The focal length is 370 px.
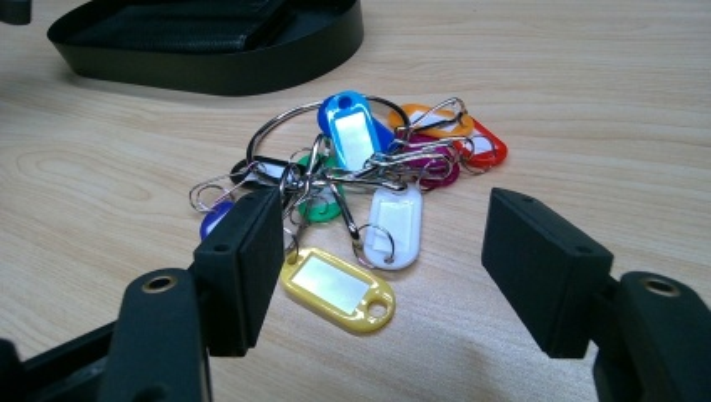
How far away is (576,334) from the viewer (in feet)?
0.231

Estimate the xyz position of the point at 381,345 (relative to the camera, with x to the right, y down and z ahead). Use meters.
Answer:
(0.009, 0.049, 0.122)

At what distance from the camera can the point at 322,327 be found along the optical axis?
12.9 centimetres

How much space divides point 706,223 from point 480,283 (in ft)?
0.293

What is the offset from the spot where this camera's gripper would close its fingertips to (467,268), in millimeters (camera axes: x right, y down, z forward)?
(33, 19, 24)

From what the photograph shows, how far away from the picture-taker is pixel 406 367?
0.380 ft

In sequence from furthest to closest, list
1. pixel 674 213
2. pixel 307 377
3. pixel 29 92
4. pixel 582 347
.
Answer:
pixel 29 92, pixel 674 213, pixel 307 377, pixel 582 347

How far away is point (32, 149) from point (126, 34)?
0.438ft

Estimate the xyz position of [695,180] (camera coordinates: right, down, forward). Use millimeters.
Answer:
(141, -9, 150)

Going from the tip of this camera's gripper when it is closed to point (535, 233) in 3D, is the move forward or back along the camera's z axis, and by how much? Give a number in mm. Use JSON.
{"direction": "back", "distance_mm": 37}

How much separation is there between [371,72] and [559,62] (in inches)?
4.64

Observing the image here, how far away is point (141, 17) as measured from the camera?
0.339m

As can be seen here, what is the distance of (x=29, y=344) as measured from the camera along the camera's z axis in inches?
5.53

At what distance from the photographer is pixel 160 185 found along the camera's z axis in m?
0.197

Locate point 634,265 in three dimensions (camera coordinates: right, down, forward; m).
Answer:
(0.099, 0.023, 0.129)

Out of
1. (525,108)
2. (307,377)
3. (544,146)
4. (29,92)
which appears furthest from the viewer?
(29,92)

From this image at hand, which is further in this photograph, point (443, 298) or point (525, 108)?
point (525, 108)

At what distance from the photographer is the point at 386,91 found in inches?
9.01

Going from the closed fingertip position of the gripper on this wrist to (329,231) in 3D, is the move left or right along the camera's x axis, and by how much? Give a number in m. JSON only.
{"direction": "left", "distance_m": 0.020}

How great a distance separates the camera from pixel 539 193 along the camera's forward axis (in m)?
0.157

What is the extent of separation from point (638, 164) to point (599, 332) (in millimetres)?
131

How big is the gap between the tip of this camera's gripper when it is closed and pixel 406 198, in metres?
0.049

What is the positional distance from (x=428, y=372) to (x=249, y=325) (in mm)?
68

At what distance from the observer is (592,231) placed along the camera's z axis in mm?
140

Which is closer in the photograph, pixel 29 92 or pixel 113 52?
pixel 113 52

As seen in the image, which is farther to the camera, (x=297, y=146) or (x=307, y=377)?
(x=297, y=146)

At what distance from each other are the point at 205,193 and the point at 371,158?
8.8 centimetres
